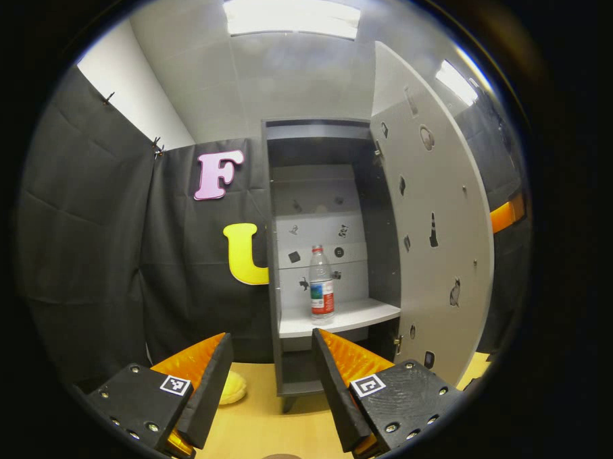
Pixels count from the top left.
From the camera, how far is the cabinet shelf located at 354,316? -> Seen from the camera, the cabinet shelf located at 354,316 lies at a depth of 0.565 m.
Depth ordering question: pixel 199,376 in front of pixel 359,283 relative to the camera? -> Yes.
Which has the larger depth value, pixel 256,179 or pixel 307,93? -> Out of pixel 256,179 and pixel 307,93, the one further from the camera is pixel 307,93.
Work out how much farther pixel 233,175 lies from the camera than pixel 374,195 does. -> Pixel 233,175 is more remote from the camera than pixel 374,195 by 0.337 m.
